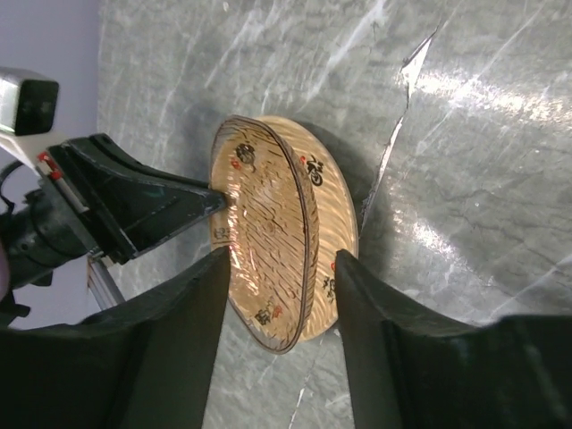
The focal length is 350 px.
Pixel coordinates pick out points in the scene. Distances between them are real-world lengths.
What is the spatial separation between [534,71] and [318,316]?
0.158 m

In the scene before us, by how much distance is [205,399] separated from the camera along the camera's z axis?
4.24 inches

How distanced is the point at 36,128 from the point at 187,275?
9.46 inches

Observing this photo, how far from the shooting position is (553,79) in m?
0.131

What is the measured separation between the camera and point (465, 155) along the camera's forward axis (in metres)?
0.158

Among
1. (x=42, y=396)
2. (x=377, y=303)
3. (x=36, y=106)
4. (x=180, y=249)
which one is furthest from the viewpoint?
(x=180, y=249)

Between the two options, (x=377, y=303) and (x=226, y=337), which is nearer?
(x=377, y=303)

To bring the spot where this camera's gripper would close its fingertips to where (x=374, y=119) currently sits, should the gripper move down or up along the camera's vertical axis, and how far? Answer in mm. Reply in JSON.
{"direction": "up", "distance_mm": 69}

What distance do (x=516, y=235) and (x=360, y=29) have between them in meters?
0.130

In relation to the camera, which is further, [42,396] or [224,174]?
[224,174]

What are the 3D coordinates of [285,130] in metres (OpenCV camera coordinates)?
(-0.004, -0.049, 0.210)

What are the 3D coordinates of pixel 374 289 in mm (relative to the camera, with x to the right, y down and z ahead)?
(22, 21, 96)

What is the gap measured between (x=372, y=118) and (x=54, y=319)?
0.767m

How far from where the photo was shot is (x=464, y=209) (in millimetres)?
161

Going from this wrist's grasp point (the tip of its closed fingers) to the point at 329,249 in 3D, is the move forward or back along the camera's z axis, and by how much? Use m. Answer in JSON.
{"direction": "forward", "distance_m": 0.046}

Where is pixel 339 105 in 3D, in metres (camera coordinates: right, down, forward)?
(0.027, -0.062, 0.205)

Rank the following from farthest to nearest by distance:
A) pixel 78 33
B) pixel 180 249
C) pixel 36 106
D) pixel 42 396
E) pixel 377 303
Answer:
pixel 78 33, pixel 180 249, pixel 36 106, pixel 377 303, pixel 42 396

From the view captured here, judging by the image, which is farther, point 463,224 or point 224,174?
point 224,174

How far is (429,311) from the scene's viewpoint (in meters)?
0.082

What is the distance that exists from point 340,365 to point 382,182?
12.5cm

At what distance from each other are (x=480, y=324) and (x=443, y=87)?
0.366 feet

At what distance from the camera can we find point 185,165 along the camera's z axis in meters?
0.351

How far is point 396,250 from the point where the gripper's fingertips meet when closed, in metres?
0.073

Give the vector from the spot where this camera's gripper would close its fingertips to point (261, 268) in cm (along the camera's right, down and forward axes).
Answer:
(-1.7, 2.2, 10.7)

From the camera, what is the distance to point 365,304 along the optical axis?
0.085 meters

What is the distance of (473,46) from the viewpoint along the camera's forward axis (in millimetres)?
150

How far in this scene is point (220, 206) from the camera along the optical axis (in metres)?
0.278
